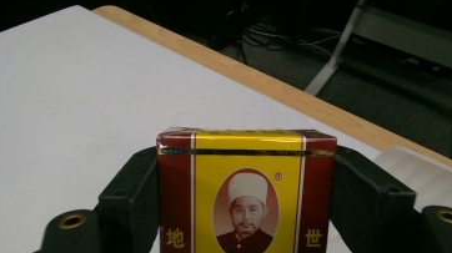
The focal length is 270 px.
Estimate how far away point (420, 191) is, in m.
0.24
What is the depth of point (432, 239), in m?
0.06
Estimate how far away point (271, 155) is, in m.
0.09
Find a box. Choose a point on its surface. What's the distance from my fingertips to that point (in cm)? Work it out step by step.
Where the fingertips would meet: at (242, 160), depth ≈ 11.2 cm
Box: at (245, 178), depth ≈ 8.7 cm
Forward = object depth − fingertip depth = 8.7 − 11.2 = -2.5 cm
Right of the fingertips ≈ -0.1 cm
Down from the fingertips ≈ 0.5 cm
Straight-line distance = √(forward² + right² + down²) = √((-2.5)² + (-0.1)² + 0.5²) = 2.6 cm
